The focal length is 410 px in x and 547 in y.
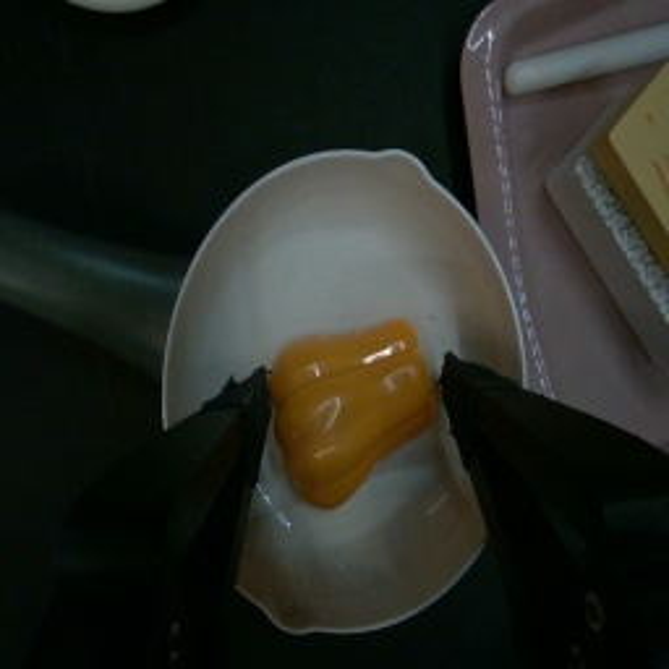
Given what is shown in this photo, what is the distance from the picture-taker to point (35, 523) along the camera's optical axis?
150 millimetres

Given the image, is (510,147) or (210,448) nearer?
(210,448)

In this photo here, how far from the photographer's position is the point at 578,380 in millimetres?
155

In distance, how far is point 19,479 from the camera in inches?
5.91

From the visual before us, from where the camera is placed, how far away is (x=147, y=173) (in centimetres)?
15.1

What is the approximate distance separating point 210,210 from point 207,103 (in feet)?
0.10

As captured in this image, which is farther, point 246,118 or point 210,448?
point 246,118

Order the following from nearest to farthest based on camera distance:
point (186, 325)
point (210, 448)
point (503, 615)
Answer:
point (210, 448) → point (186, 325) → point (503, 615)

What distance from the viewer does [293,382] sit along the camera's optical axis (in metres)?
0.14

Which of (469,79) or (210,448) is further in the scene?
(469,79)

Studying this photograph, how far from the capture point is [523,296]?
0.487 feet

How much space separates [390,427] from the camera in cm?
13.8

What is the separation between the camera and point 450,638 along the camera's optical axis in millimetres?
156

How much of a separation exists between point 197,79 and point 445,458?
0.451 ft

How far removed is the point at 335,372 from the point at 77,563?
0.08 metres

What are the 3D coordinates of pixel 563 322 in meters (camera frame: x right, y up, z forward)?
(0.086, 0.003, 0.155)

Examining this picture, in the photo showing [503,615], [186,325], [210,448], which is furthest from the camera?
[503,615]

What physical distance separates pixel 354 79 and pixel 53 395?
142 mm

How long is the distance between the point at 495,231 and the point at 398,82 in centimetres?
5.5

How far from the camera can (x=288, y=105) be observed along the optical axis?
0.499ft

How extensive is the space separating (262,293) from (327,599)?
80 millimetres

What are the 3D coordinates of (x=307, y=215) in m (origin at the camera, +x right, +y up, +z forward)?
(-0.010, 0.030, 0.140)

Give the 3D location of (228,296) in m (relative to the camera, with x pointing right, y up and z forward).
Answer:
(-0.036, 0.009, 0.138)
